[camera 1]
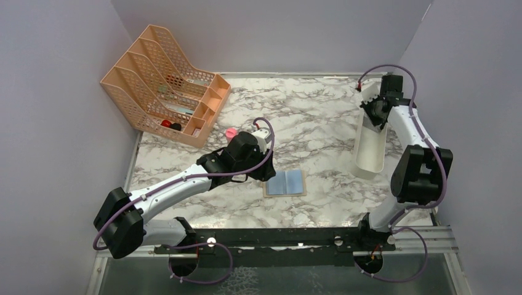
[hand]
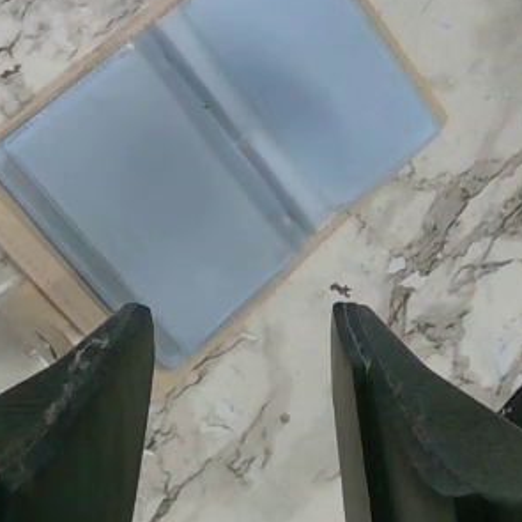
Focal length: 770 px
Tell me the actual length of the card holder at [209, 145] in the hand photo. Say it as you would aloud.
One hundred fifty millimetres.
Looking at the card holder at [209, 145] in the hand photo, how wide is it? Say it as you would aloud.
One hundred millimetres.
